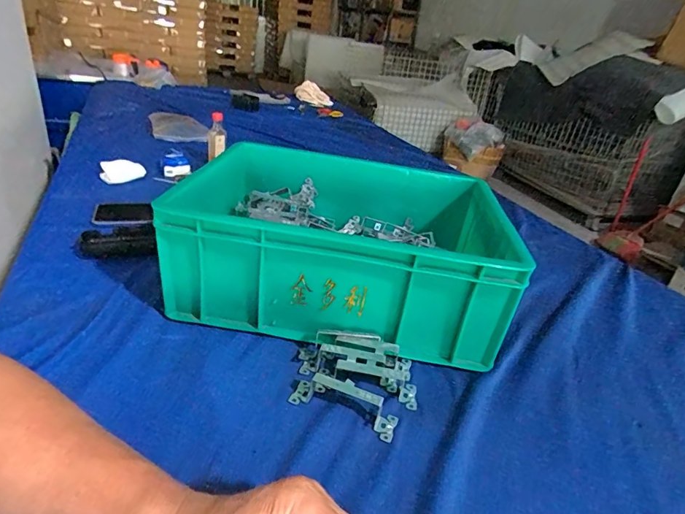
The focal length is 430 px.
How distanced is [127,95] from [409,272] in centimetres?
143.6

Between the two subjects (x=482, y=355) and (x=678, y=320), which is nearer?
(x=482, y=355)

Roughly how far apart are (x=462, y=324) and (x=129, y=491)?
0.350 m

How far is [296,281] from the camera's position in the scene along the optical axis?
1.549 feet

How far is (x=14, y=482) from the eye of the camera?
278 mm

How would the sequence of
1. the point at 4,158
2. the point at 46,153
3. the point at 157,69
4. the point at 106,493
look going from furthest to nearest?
the point at 157,69, the point at 46,153, the point at 4,158, the point at 106,493

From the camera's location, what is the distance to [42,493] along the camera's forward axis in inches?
10.87

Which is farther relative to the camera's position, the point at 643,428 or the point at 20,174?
the point at 20,174

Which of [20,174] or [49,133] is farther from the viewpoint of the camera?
[49,133]

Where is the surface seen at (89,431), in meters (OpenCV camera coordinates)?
(-0.181, 0.125, 0.307)

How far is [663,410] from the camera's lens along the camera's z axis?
47.3cm

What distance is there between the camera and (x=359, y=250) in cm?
43.8

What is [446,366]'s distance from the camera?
0.494m

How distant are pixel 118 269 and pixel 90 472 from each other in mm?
340

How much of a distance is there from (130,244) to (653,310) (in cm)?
78.6

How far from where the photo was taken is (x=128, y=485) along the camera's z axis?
275 mm

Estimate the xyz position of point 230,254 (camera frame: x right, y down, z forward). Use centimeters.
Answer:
(-12.0, -0.3, 45.9)

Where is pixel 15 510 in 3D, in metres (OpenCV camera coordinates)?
(-0.212, 0.164, 0.278)

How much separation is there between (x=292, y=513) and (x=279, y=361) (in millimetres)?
231

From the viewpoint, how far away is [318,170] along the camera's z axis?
2.261 ft

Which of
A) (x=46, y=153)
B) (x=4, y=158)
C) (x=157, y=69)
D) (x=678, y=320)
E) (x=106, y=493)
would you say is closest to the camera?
(x=106, y=493)

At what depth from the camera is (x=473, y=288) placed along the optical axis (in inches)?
17.87

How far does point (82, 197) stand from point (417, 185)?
1.857 feet
